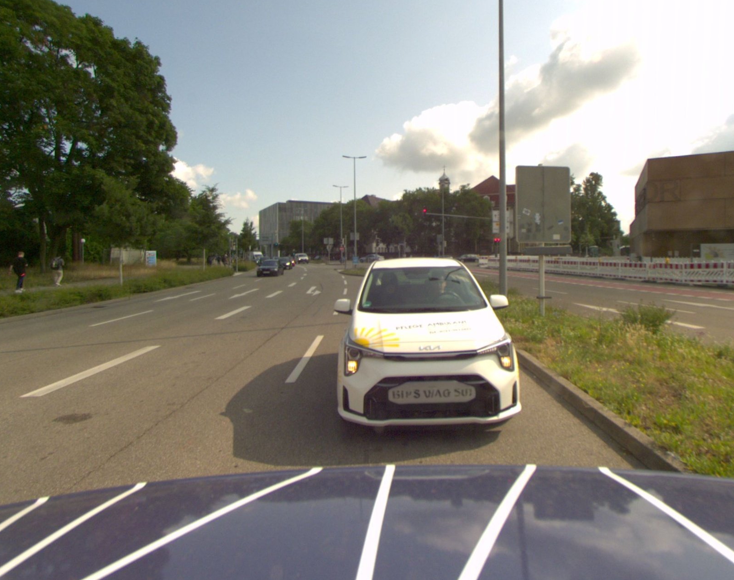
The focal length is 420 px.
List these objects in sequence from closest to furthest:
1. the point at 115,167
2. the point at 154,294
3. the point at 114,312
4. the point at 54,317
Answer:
1. the point at 54,317
2. the point at 114,312
3. the point at 154,294
4. the point at 115,167

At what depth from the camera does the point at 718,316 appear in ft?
33.1

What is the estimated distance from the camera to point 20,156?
2314cm

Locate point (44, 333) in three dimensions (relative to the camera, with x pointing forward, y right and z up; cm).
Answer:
(1081, -786, -103)

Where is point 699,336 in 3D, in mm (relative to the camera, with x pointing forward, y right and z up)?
(8183, 6820, -932)

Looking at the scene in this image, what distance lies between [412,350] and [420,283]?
1218mm

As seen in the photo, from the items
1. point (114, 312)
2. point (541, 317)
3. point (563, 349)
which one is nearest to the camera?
point (563, 349)

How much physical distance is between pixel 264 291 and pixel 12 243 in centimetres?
2695

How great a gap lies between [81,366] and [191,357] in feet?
5.52

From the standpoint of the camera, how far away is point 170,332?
33.5 feet

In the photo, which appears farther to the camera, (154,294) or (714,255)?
(714,255)

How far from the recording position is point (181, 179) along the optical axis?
1304 inches

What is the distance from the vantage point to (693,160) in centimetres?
2420

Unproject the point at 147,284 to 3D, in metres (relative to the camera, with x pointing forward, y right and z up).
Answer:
(20.74, -10.49, 0.36)

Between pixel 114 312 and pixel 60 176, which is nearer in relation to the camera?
pixel 114 312

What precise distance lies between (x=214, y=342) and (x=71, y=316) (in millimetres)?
8456

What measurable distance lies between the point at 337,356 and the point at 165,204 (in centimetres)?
3538

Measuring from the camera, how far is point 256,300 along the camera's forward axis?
16733 millimetres

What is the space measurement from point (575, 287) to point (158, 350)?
59.5 feet

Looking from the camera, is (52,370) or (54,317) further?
(54,317)

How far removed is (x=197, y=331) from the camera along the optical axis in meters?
10.2

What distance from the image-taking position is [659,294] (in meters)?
15.5

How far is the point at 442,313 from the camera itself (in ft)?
16.3
